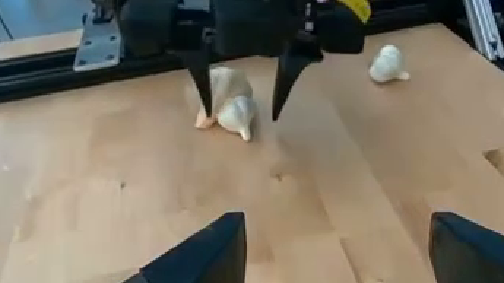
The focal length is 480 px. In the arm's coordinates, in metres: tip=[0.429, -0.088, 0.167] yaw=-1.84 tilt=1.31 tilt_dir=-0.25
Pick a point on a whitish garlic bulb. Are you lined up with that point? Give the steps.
Whitish garlic bulb: at (237, 113)
Going straight down, the gripper lands: below the picture
Offset right in the picture ~ -0.075 m
Offset up in the picture ~ 0.291 m
Picture right, in the arm's axes = (cos(yaw), sin(yaw)) = (cos(-1.84), sin(-1.84)) = (-0.266, -0.964)
Picture up, in the arm's axes = (-sin(yaw), cos(yaw)) = (0.964, -0.266)
Move = offset right * picture right + offset up * picture up = -0.075 * (-0.266, -0.964) + 0.291 * (0.964, -0.266) = (0.300, -0.005) m
New position = tip + move = (0.429, -0.088) + (0.300, -0.005) = (0.729, -0.093) m
Distance to move = sqrt(0.300**2 + (-0.005)**2) = 0.300 m
Lined up (within 0.02 m)? 0.300 >= 0.02, so no
